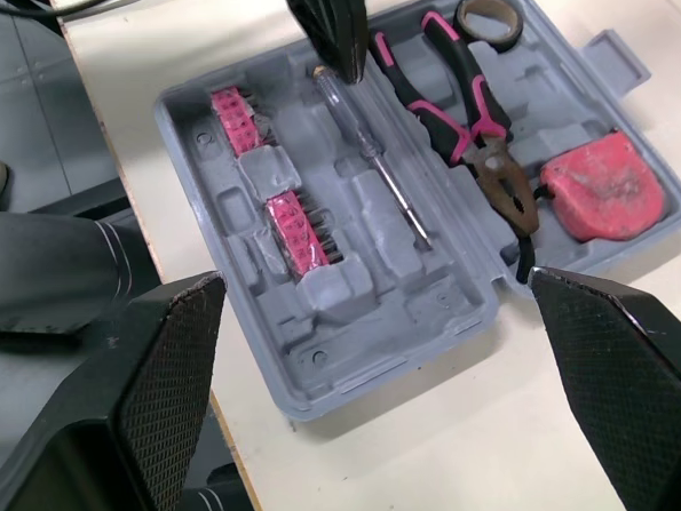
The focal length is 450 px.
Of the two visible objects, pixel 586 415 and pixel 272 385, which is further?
pixel 272 385

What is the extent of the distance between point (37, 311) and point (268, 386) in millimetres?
243

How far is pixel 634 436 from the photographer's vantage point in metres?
0.069

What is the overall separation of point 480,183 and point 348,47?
0.106m

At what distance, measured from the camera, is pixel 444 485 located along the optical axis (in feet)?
0.690

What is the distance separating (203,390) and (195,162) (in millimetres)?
195

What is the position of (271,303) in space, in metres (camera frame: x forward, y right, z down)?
(0.227, -0.035, 0.024)

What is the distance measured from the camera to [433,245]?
0.769 ft

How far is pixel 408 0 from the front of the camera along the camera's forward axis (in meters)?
0.310

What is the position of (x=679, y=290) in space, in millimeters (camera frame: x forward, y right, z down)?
(243, 186, 19)

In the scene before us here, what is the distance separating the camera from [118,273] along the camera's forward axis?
1.321 ft

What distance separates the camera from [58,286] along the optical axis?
0.354 meters

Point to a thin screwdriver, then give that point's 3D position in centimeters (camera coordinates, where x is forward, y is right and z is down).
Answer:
(370, 149), at (25.3, 1.7, -6.1)

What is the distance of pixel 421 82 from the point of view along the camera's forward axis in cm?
27.3

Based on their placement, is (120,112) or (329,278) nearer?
(329,278)

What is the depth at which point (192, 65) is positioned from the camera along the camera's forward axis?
0.285m

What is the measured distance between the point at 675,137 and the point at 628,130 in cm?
4.9

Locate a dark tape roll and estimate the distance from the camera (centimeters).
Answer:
(485,17), 29.3 centimeters

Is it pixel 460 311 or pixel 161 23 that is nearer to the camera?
pixel 460 311
